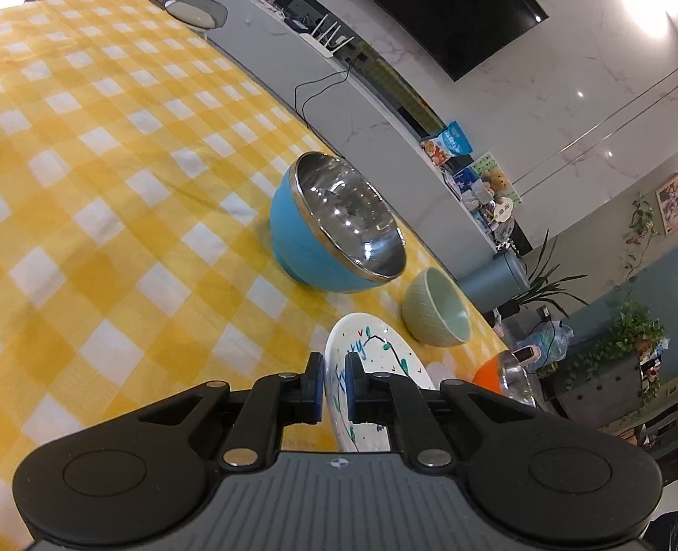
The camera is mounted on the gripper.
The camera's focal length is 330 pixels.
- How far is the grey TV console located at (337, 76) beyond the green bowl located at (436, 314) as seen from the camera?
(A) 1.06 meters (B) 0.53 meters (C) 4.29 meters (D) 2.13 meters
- A
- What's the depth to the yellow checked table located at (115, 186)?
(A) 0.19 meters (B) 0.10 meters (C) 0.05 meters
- A
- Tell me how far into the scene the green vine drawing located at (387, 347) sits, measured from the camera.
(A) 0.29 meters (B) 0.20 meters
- B
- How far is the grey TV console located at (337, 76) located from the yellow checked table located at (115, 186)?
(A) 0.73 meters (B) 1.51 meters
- B
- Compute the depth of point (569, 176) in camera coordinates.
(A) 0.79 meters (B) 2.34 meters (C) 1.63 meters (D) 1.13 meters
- C
